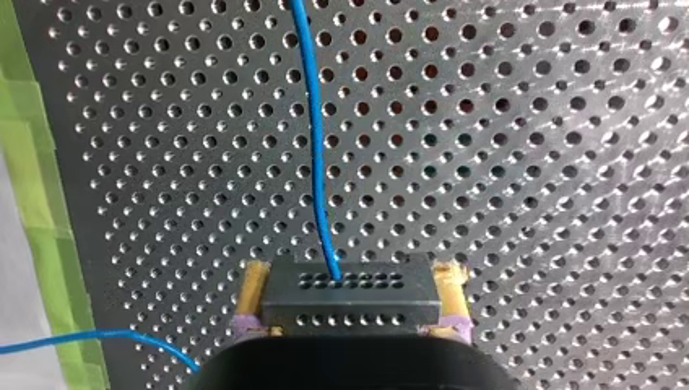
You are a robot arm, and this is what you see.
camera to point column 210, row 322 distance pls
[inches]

14.8

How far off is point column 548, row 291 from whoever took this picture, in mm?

322

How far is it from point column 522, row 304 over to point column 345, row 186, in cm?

14.3

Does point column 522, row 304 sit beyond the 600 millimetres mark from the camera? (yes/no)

No.

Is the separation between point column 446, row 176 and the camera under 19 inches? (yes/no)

Yes.

